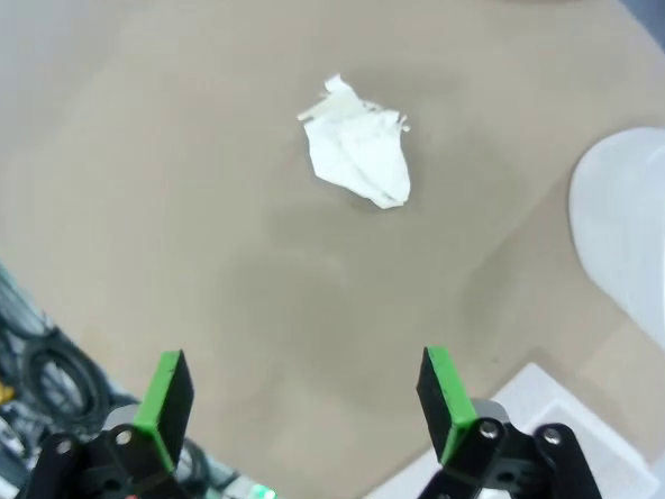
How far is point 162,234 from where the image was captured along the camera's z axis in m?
0.34

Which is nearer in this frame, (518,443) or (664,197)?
(518,443)

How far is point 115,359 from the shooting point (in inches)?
15.30

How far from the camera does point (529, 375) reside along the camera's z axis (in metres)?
0.30

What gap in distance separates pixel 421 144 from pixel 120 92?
0.26 metres

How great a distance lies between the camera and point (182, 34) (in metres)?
0.29

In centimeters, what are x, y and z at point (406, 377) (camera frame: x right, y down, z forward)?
(6.4, 11.2, 34.3)

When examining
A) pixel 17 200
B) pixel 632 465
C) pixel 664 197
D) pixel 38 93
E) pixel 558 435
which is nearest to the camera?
pixel 558 435

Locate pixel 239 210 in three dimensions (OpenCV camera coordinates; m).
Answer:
(-0.074, -0.031, 0.321)

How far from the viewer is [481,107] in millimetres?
274

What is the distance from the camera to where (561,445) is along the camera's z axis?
81 mm

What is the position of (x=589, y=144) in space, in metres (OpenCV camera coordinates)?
(0.199, -0.083, 0.267)

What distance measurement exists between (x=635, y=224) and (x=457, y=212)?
0.443 feet

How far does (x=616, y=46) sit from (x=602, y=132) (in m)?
0.07

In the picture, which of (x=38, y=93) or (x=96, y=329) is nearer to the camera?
(x=38, y=93)

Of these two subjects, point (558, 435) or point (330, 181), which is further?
point (330, 181)

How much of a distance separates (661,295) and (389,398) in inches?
9.80

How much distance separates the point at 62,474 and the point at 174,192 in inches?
11.18

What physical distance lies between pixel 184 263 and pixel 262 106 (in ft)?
0.49

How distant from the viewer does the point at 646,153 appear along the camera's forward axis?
19.7 cm

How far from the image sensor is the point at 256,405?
1.232 ft

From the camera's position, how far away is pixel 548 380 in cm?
28.0

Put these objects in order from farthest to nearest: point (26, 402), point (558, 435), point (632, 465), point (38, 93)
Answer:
point (26, 402), point (38, 93), point (632, 465), point (558, 435)
